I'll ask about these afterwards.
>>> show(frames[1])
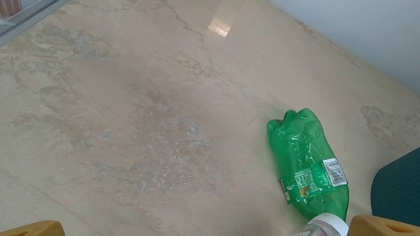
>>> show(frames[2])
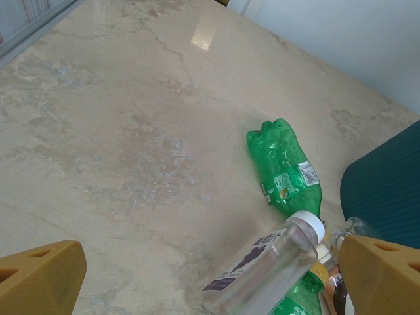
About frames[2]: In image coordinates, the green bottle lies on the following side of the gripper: right.
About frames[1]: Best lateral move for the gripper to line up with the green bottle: right.
